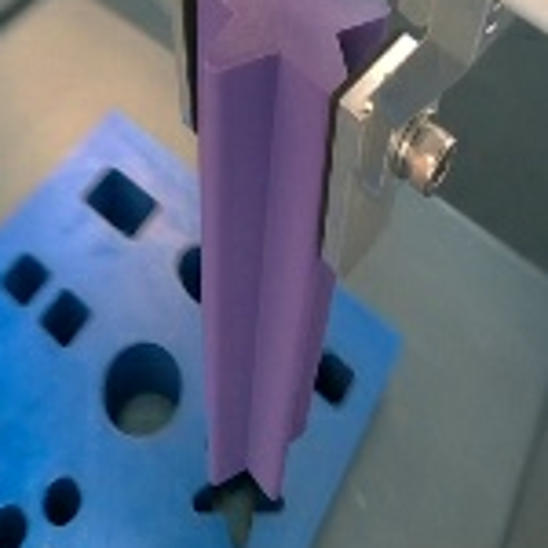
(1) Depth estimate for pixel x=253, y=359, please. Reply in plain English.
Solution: It's about 17.3 cm away.
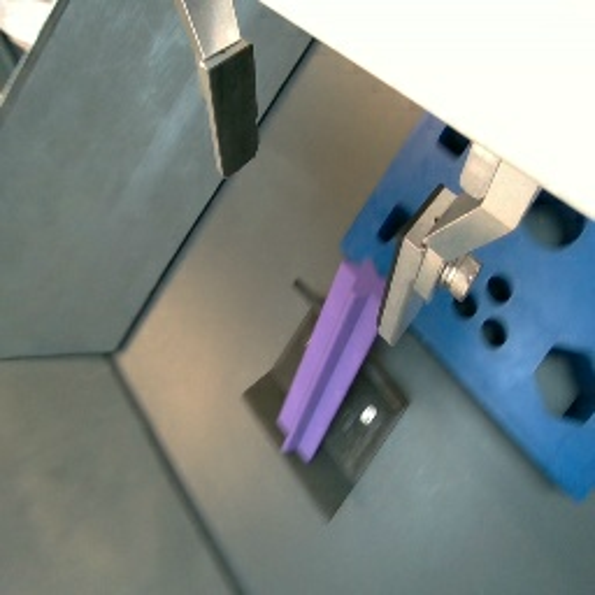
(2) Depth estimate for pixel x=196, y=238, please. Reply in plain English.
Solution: It's about 44.7 cm away.
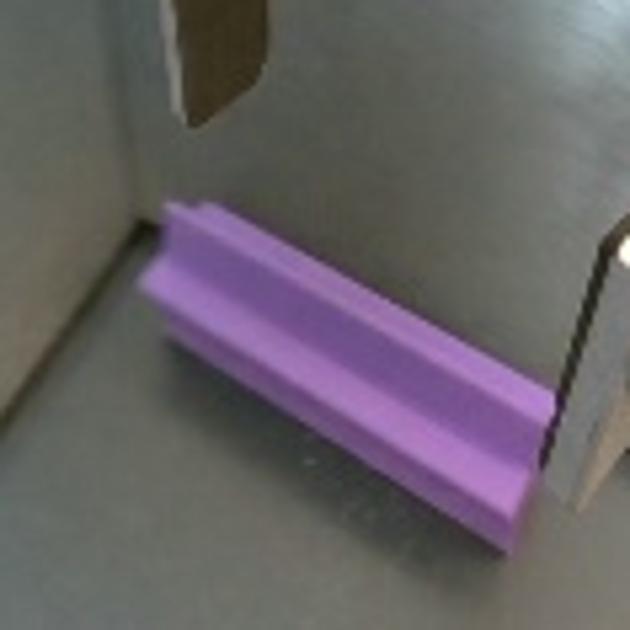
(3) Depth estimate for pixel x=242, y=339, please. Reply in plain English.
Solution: It's about 29.4 cm away.
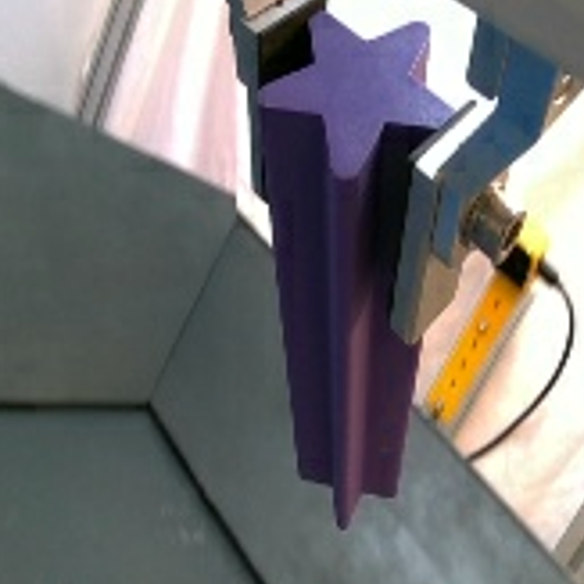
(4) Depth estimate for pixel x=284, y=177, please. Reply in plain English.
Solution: It's about 12.6 cm away.
